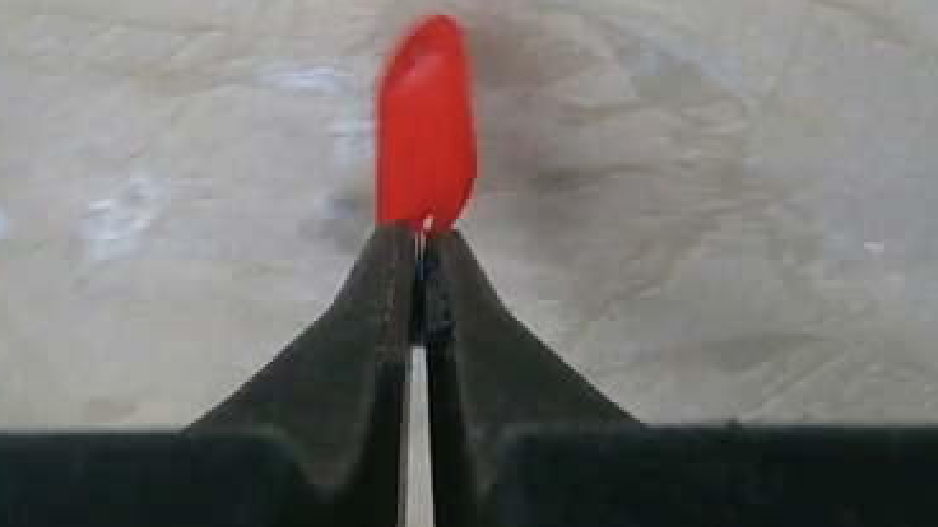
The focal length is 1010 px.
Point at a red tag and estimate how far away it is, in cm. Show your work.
Location: (424, 110)
Edge pixels: (378, 124), (472, 124)
Apparent size = 472 - 378 = 94 px
True size ≈ 1.8 cm
Distance from the camera = focal length × true size / apparent size = 1010 × 1.8 / 94 = 19.3 cm
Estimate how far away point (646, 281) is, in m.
0.194
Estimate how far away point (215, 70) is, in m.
0.196
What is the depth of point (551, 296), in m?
0.197
